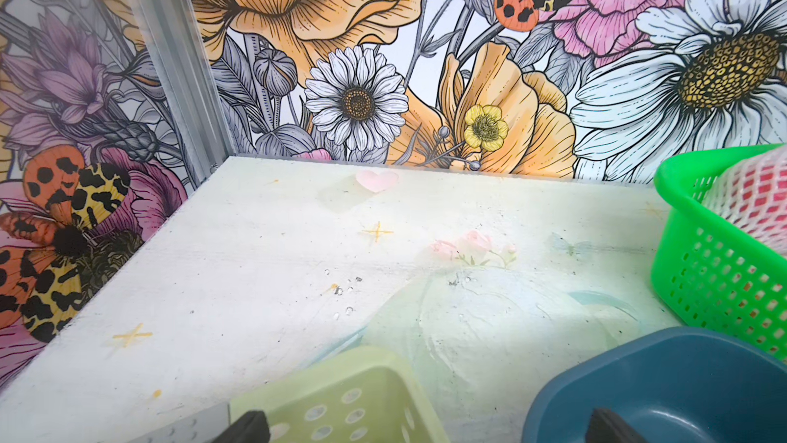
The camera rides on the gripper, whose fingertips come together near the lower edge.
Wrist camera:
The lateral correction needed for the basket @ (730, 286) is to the right.
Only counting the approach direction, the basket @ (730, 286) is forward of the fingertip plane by 4 in.
